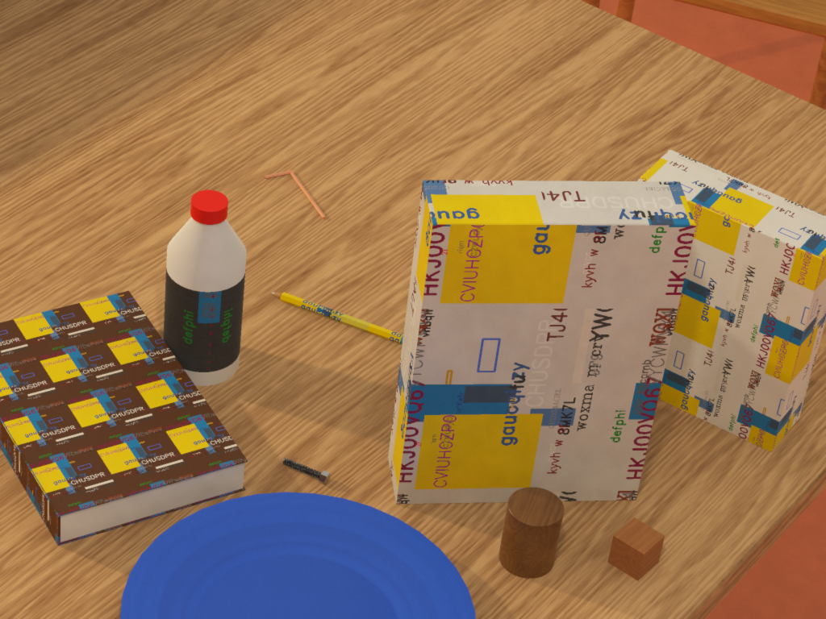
Question: Can you measure the hex key seen at [300, 185] to the box seen at [536, 338]? Give it in feet.
Answer: approx. 1.6 feet

Question: What's the distance to the box seen at [536, 338] from the camera position? Give it in feet.
Answer: approx. 5.7 feet

Question: need distance the bolt seen at [308, 471] to pixel [103, 34]
Give it in feet.
Answer: approx. 2.2 feet

Question: Between the hex key seen at [300, 185] and the bolt seen at [308, 471], which is nearer the lens?
Answer: the bolt

Question: How far does pixel [479, 472] lie from the point of view of this shot? Give it in feet.
Answer: approx. 6.0 feet

Question: What's the straight distance from pixel [74, 328] over to pixel [479, 472]? Give it in feet.
Answer: approx. 1.2 feet

Question: what depth is pixel [74, 328] at
Give it in feet.
Answer: approx. 6.3 feet

Question: Of the two, pixel [627, 175] and pixel [118, 337], which is closest to the camera?
Answer: pixel [118, 337]

